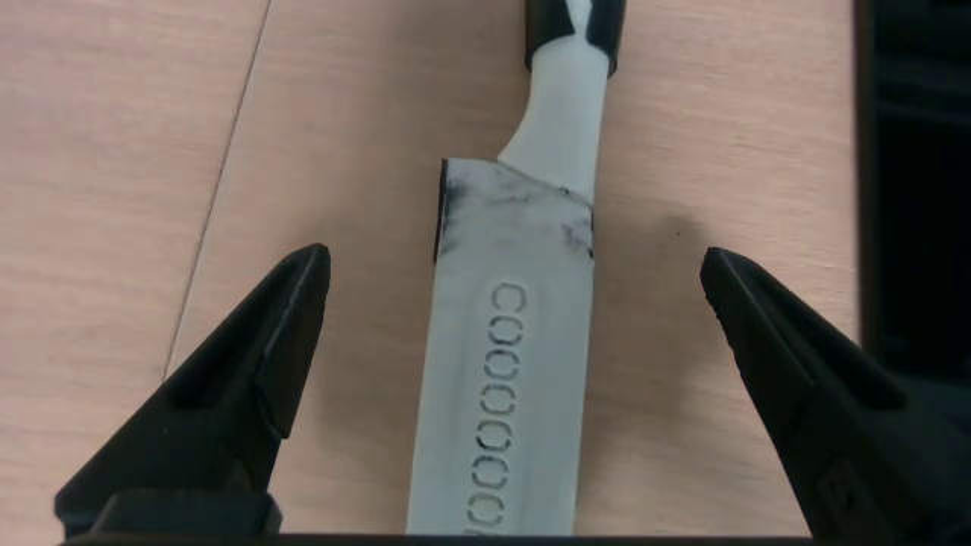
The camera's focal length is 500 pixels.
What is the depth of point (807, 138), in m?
0.151
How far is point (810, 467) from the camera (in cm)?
8.6
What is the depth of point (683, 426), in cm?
12.9
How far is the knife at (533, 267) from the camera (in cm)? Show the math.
True size ≈ 4.1 cm
Edge pixels: (434, 258), (594, 274)
Apparent size = √((594 - 434)² + (274 - 258)²) = 161 px
Distance from the camera = focal length × true size / apparent size = 500 × 4.1 / 161 = 12.7 cm
